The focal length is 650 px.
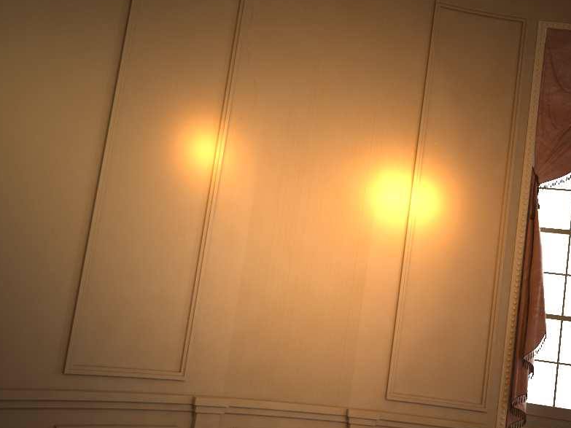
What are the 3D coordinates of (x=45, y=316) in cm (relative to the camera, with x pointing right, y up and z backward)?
(-120, -52, -333)

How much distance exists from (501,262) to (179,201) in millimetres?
2189

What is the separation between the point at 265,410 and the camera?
13.0 ft

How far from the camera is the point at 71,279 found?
135 inches

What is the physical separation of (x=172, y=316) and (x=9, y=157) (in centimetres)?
121

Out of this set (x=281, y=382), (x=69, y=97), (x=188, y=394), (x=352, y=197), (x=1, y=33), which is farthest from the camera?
(x=352, y=197)

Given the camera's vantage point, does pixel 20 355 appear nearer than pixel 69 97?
Yes

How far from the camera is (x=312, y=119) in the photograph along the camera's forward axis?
14.1 feet

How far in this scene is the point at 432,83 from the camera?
4.54m

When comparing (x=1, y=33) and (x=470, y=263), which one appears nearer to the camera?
(x=1, y=33)

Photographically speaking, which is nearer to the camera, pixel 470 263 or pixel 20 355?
pixel 20 355

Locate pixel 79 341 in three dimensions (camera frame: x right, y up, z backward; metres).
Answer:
(-1.08, -0.67, -3.44)

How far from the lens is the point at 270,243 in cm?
410

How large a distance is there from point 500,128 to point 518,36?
702 mm

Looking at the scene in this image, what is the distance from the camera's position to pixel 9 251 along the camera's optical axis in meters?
3.21

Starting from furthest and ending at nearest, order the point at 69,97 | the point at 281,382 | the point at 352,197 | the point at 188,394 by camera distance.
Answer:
the point at 352,197
the point at 281,382
the point at 188,394
the point at 69,97

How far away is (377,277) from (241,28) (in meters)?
1.81

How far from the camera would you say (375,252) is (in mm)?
4302

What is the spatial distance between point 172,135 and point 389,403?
2.19 metres

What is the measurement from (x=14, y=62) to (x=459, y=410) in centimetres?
332

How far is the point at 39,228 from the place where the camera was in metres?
3.32

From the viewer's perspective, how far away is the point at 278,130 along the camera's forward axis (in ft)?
13.8

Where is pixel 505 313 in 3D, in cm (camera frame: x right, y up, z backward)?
(150, -68, -429)
